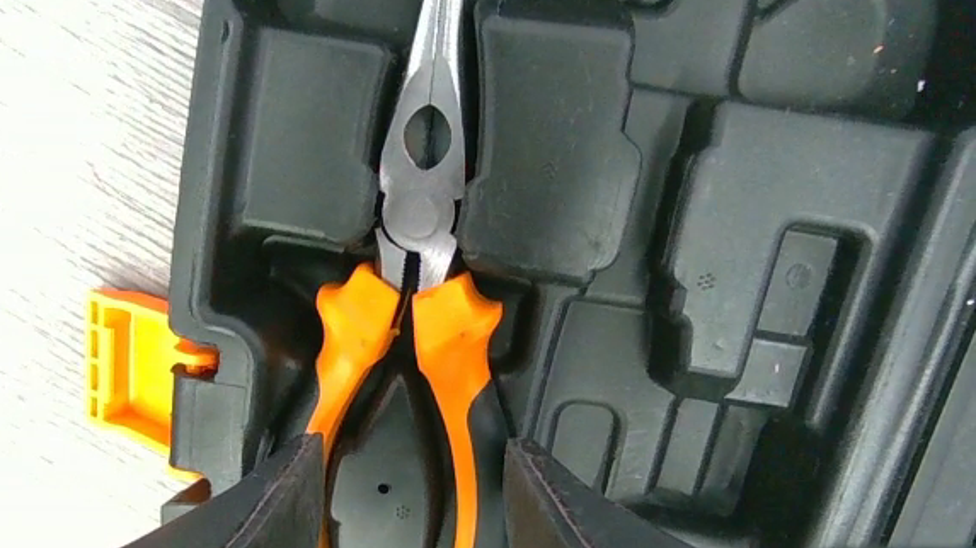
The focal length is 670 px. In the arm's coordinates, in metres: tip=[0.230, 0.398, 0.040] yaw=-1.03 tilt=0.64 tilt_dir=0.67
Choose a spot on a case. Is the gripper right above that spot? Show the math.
Case: at (738, 210)
Where the gripper would land: (415, 440)
Offset right in the image ≈ 0.064 m
Offset up in the image ≈ 0.052 m
Image right, in the arm's axes = (cos(yaw), sin(yaw)) = (cos(-1.03), sin(-1.03)) = (0.515, -0.857)
Image up, in the arm's axes = (-sin(yaw), cos(yaw)) = (0.857, 0.515)
Move = offset right × image right + offset up × image up = 0.064 × (0.515, -0.857) + 0.052 × (0.857, 0.515) = (0.078, -0.028) m
Goal = tip + move = (0.230, 0.398) + (0.078, -0.028) = (0.308, 0.370) m
Length of the move = √(0.078² + (-0.028)²) = 0.083 m
Lined up (within 0.02 m)? 0.083 ≥ 0.02, so no
